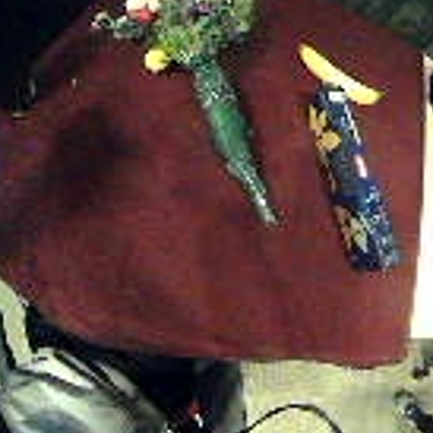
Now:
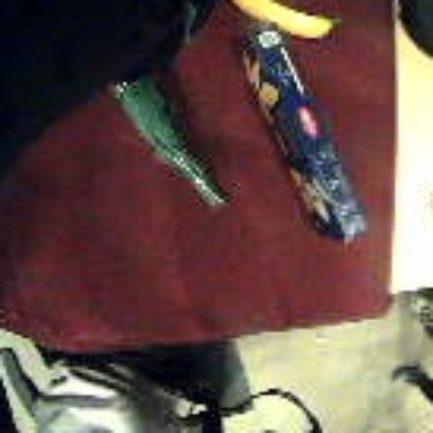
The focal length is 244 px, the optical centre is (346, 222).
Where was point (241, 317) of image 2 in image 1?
[263, 333]
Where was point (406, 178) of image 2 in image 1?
[430, 230]
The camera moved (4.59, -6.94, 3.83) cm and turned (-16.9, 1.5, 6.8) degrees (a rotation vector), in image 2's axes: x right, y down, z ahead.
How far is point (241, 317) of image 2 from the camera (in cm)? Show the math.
In image 1: (263, 333)
Lens distortion: too large to triangulate
Depth: about 35.5 cm
